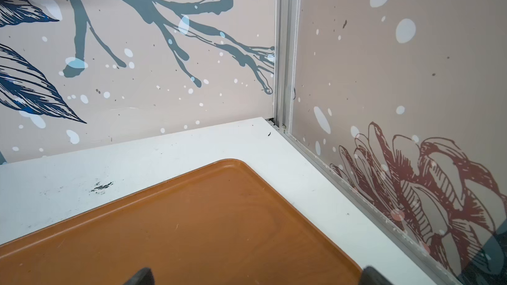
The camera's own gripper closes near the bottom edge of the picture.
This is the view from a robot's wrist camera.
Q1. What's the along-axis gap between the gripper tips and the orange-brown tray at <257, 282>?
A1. 7 cm.

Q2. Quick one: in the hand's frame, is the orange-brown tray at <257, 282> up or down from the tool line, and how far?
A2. 10 cm down.

